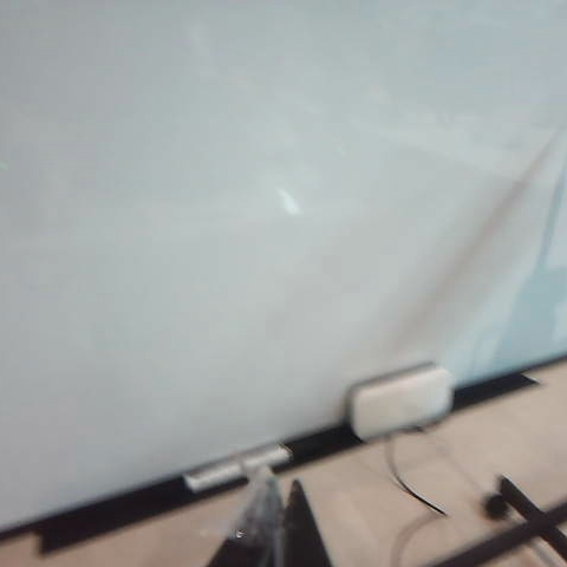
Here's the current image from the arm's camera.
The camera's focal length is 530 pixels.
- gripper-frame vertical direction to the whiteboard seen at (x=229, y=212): Down.
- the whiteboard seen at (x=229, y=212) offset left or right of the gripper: 8.3 centimeters left.
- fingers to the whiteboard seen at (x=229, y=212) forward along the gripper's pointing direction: 36.7 centimeters.
